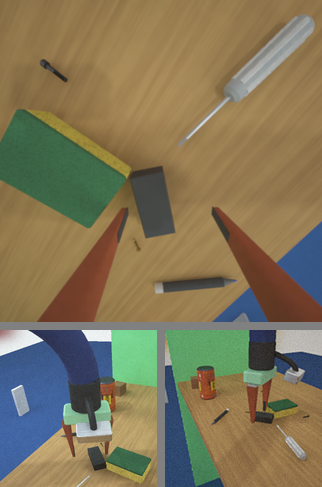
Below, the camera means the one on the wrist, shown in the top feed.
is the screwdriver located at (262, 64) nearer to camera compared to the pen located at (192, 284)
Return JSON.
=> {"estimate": true}
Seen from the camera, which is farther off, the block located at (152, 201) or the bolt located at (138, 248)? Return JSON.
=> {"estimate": "bolt"}
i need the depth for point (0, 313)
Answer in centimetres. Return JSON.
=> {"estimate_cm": 19.6}
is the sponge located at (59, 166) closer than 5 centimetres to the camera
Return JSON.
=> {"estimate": false}
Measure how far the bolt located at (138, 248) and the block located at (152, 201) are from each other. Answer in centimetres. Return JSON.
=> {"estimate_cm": 7.6}
